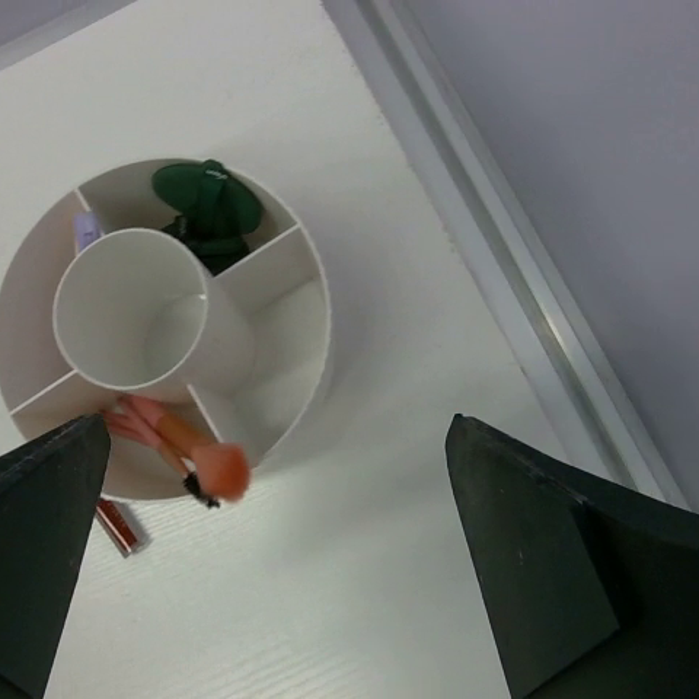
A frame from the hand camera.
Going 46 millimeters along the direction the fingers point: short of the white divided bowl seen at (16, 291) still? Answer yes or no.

yes

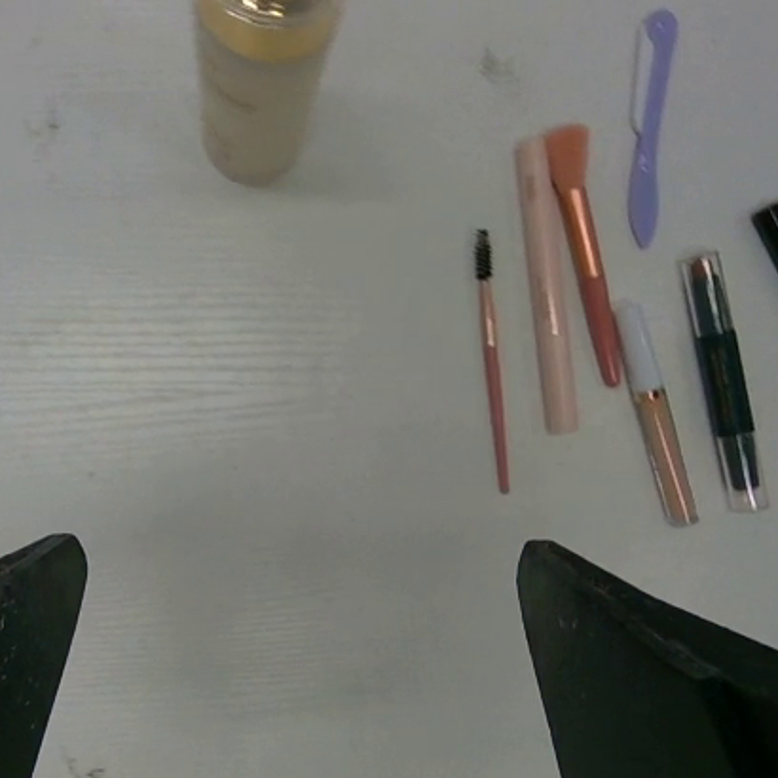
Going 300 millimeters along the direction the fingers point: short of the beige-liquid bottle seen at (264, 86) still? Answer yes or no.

no

